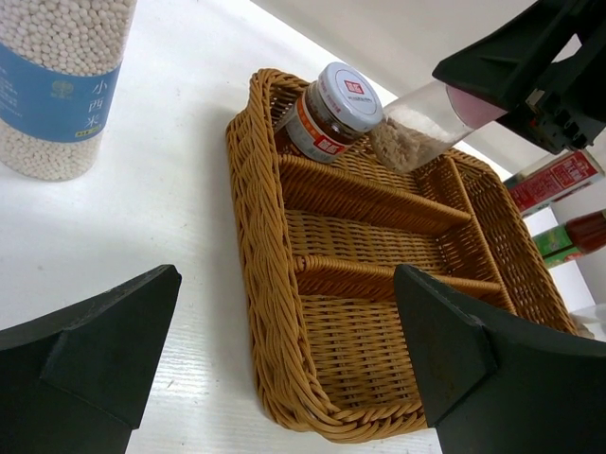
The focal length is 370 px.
true distance the grey-lidded blue-labelled jar near column 62, row 84 to the spot at column 17, row 413:
16.1 cm
the grey-lidded blue-labelled jar near column 62, row 84 camera depth:
17.4 cm
the spot at column 271, row 258 depth from viewpoint:
22.6 cm
the wicker tray near column 249, row 218 or the spot at column 595, row 345 farther away:
The wicker tray near column 249, row 218
closest to lens, the spot at column 133, row 199 or the spot at column 311, row 65:
The spot at column 133, row 199
sensor-to-purple-white-topped shaker near column 426, row 127 distance:
29.2 cm
camera range to the spot at column 17, row 413:
6.8 cm
